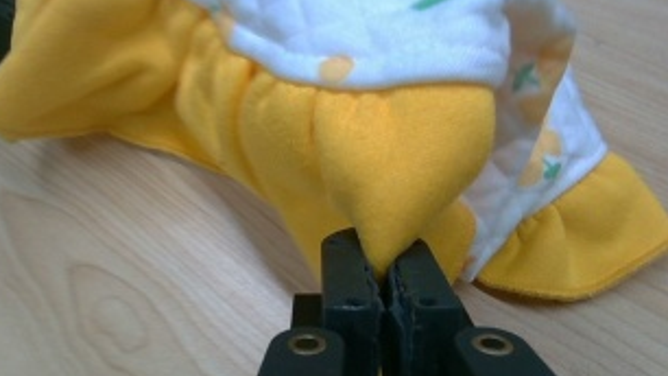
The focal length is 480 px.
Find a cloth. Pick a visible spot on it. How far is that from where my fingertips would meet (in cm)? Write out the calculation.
Where the fingertips would meet: at (366, 265), depth ≈ 11.2 cm
Cloth: at (404, 130), depth ≈ 8.6 cm
Ahead = object depth - fingertip depth = 8.6 - 11.2 = -2.6 cm
Right of the fingertips ≈ 0.5 cm
Down from the fingertips ≈ -2.6 cm
Straight-line distance = √(ahead² + right² + down²) = √((-2.6)² + 0.5² + (-2.6)²) = 3.7 cm
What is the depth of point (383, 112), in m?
0.087
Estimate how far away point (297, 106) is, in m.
0.091
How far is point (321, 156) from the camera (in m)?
0.091
